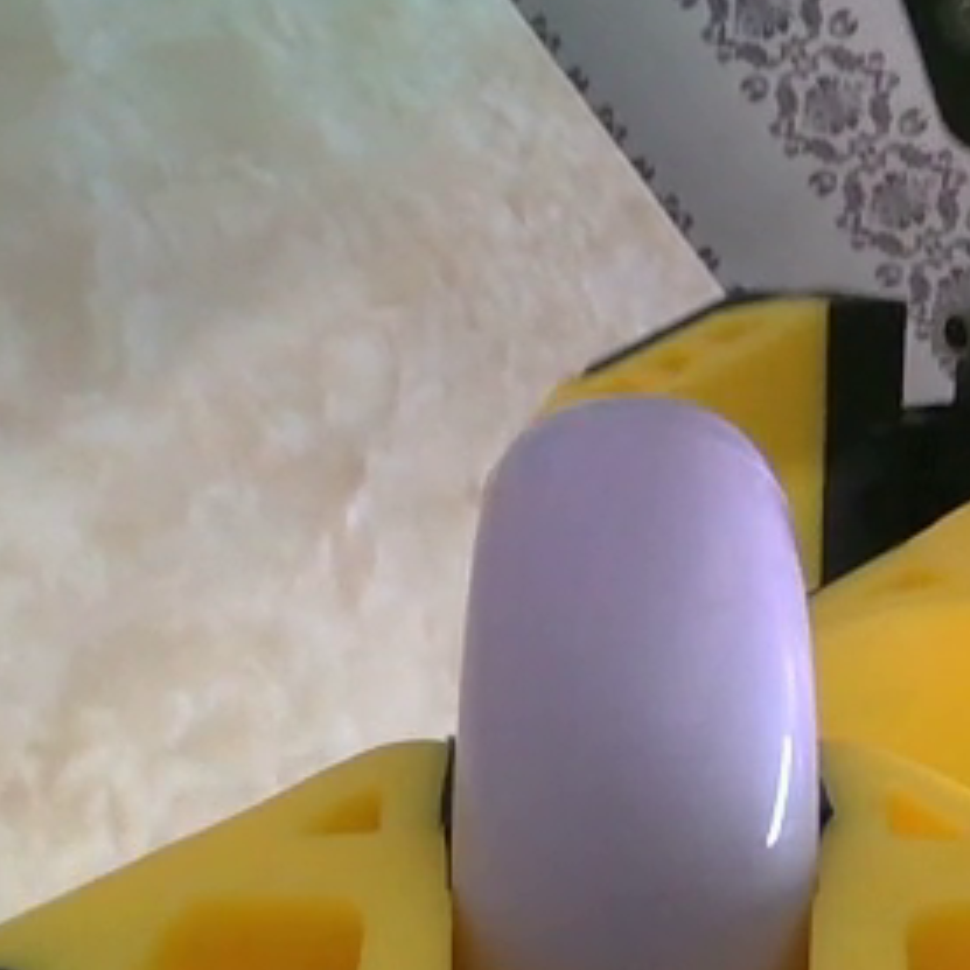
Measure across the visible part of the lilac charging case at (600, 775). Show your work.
Real span ≈ 2.0 cm
Endpoints: (449, 775), (821, 775)
Span in pixels = 821 - 449 = 372 px
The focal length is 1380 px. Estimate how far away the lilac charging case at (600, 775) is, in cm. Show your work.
Depth = focal length · real span / span in pixels = 1380 · 2.0 / 372 = 7.4 cm
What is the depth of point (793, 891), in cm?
7.2
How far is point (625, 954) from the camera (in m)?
0.069
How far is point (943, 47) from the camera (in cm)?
19.7
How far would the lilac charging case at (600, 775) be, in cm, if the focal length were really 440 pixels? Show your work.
Depth = focal length · real span / span in pixels = 440 · 2.0 / 372 = 2.4 cm
